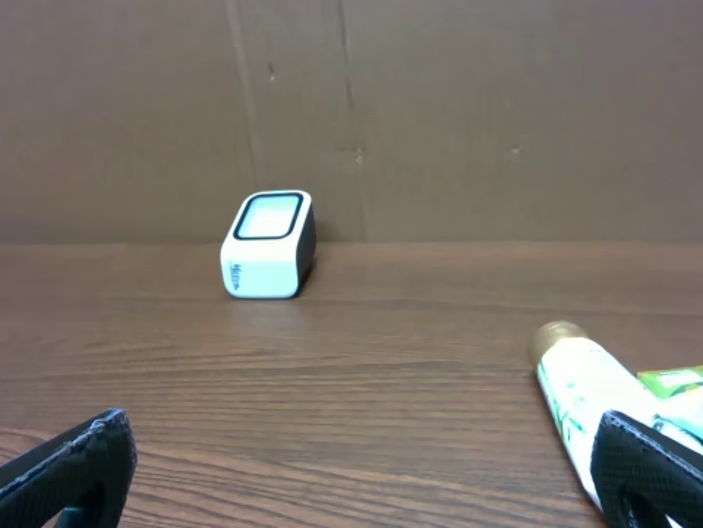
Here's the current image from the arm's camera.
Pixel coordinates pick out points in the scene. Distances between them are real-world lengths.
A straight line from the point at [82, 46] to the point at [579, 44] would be 63.8 cm long.
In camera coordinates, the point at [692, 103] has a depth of 49.2 cm.
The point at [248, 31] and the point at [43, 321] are 42.4 cm apart.
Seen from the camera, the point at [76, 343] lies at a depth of 50.2 cm.
